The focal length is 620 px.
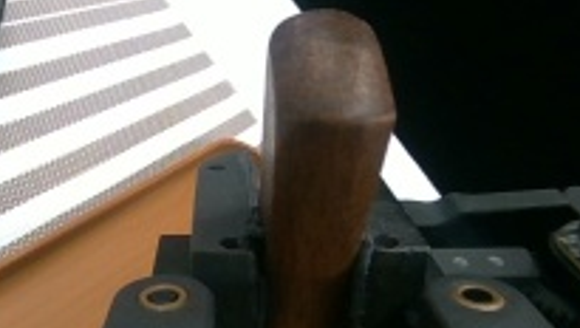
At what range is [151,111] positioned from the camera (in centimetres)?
32.2

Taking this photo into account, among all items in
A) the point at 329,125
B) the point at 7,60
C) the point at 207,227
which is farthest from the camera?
the point at 7,60

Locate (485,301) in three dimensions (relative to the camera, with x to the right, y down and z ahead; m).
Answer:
(0.024, 0.017, 0.077)

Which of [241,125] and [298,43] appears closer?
[298,43]

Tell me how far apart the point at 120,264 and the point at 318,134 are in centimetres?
19.9

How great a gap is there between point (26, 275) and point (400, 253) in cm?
17.5

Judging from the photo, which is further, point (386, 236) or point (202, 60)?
point (202, 60)

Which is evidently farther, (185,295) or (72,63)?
(72,63)

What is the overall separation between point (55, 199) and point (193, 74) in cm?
14.4

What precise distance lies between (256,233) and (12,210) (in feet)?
0.57

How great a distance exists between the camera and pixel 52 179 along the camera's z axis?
0.25 m

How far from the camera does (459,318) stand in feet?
0.23

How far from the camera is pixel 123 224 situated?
0.855 ft

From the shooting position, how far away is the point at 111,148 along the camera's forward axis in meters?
0.28

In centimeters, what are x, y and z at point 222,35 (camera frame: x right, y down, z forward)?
(-4.6, -8.6, 41.4)

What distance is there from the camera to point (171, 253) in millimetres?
93

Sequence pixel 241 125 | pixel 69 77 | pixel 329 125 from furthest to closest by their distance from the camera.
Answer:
pixel 241 125 > pixel 69 77 > pixel 329 125

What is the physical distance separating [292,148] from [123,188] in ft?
0.73

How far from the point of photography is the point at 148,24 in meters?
0.36

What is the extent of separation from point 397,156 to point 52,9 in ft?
0.98

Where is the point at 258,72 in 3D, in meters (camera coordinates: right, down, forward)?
(-0.022, -0.062, 0.423)

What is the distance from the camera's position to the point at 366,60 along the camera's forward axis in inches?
2.90

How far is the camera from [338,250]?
8.1 cm
